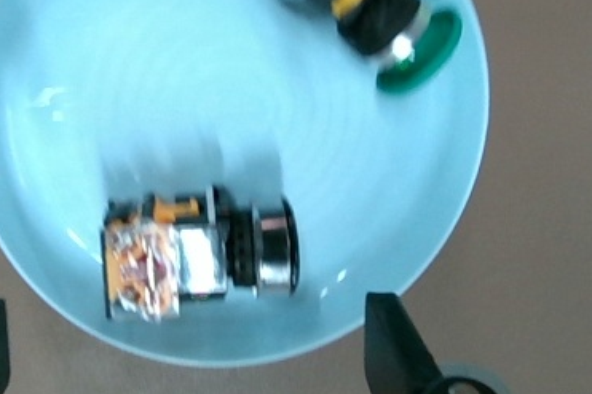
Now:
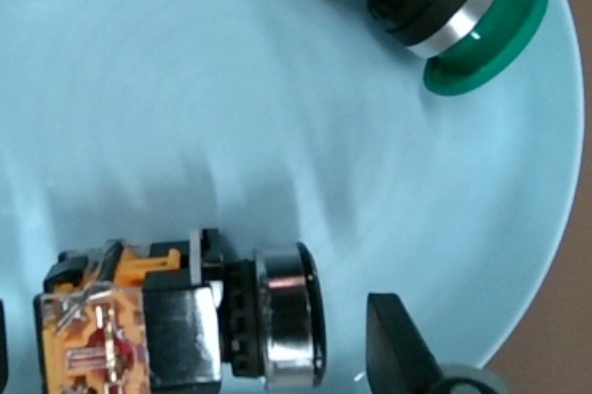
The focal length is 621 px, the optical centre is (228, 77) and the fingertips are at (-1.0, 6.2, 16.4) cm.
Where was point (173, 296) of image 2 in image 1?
[195, 232]
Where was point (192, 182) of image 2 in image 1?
[206, 151]
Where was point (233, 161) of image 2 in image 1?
[236, 137]
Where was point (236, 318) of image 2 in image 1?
[238, 247]
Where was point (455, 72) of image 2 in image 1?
[397, 78]
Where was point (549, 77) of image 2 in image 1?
[465, 83]
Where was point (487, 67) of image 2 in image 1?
[419, 76]
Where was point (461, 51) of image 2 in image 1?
[401, 68]
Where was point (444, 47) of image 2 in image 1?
[389, 66]
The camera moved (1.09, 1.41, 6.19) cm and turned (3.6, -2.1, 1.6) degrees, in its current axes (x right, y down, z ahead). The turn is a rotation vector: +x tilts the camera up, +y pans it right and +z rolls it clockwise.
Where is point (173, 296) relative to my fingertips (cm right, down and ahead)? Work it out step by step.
In image 1: (195, 232)
Lens distortion: small
Without the rotation = (195, 232) rotated by (-3.6, 2.1, -1.6) degrees = (222, 275)
Parallax in x = 222 - 173 = 49 px
Pixels from centre = 222 - 228 = -6 px
Depth = (focal length · move right - pixels from centre · move ahead) / parallax = (621 · 1.09 - (-6) · 6.19) / 49 = (676.89 - (-37.14)) / 49 = 714.03 / 49 = 14.6 cm
Right of the camera = (x - centre x) · depth / focal length = (173 - 228) · 14.6 / 621 = -1.3 cm
Down from the camera = (y - centre y) · depth / focal length = (296 - 77) · 14.6 / 621 = 5.1 cm
From the fingertips = (right, down, depth) - fingertips = (-1.3, 5.1, 14.6) - (-1.0, 6.2, 16.4) = (-0.3, -1.1, -1.8) cm
Between the fingers? maybe
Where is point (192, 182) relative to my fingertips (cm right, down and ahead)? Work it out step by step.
In image 1: (206, 151)
Lens distortion: small
Without the rotation = (206, 151) rotated by (-3.6, 2.1, -1.6) degrees = (231, 191)
Parallax in x = 231 - 192 = 39 px
Pixels from centre = 231 - 228 = 3 px
Depth = (focal length · move right - pixels from centre · move ahead) / parallax = (621 · 1.09 - 3 · 6.19) / 39 = (676.89 - 18.57) / 39 = 658.32 / 39 = 16.9 cm
Right of the camera = (x - centre x) · depth / focal length = (192 - 228) · 16.9 / 621 = -1.0 cm
Down from the camera = (y - centre y) · depth / focal length = (182 - 77) · 16.9 / 621 = 2.9 cm
From the fingertips = (right, down, depth) - fingertips = (-1.0, 2.9, 16.9) - (-1.0, 6.2, 16.4) = (0.0, -3.3, 0.5) cm
Between the fingers? no
